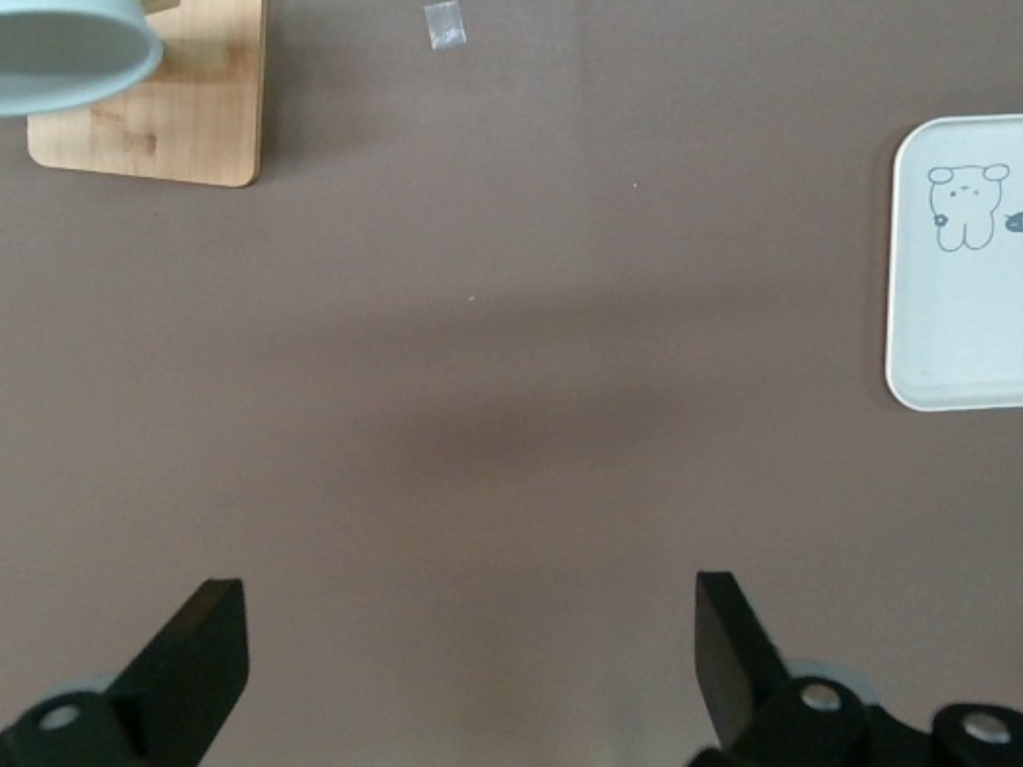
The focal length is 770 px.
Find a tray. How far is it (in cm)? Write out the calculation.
Pixel: (1018, 254)
Opposite edges: (1016, 117), (1016, 406)
Size in the image = 406 - 117 = 289 px
Physical size ≈ 21.9 cm
Depth = focal length · physical size / size in the image = 770 · 21.9 / 289 = 58.3 cm
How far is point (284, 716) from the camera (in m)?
0.64
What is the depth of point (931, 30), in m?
0.53
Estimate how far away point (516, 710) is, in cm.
63.6
